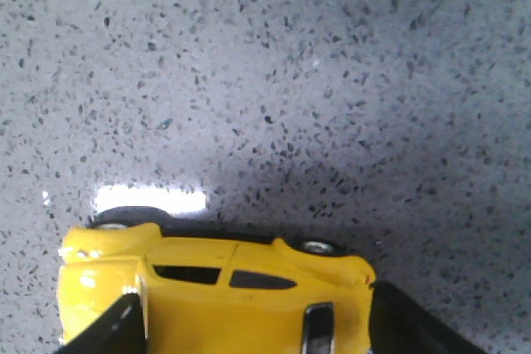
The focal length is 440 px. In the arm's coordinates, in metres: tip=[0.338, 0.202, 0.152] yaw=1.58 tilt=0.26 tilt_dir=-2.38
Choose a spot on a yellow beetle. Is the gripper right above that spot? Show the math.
Yellow beetle: pixel (257, 321)
Going straight down, the gripper lands at: (265, 322)
Error right in the image ≈ -0.001 m
Error up in the image ≈ 0.003 m
Image right, in the arm's axes = (cos(yaw), sin(yaw)) = (cos(1.58), sin(1.58)) = (-0.009, 1.000)
Image up, in the arm's axes = (-sin(yaw), cos(yaw)) = (-1.000, -0.009)
Move = error right × image right + error up × image up = -0.001 × (-0.009, 1.000) + 0.003 × (-1.000, -0.009) = (-0.003, -0.001) m
New position = tip + move = (0.338, 0.202) + (-0.003, -0.001) = (0.335, 0.201) m
Length of the move = √((-0.003)² + (-0.001)²) = 0.003 m
Lined up (within 0.02 m)? 0.003 < 0.02, so yes
